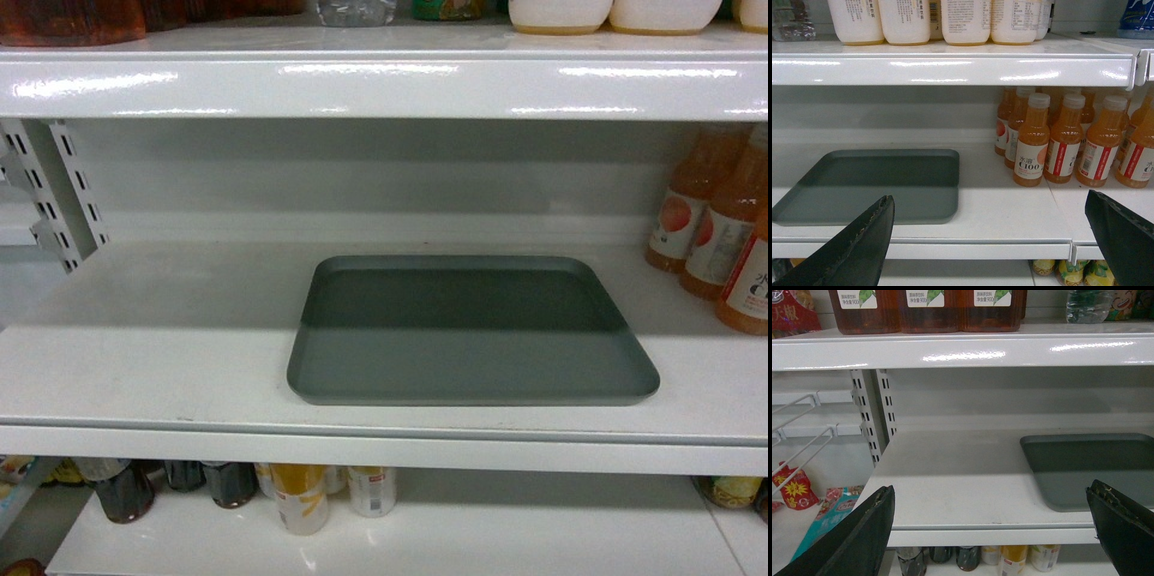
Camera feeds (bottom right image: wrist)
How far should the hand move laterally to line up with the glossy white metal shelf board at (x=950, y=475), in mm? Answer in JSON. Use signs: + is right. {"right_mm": -44}
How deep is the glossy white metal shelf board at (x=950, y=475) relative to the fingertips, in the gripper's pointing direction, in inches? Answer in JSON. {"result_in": 13.1}
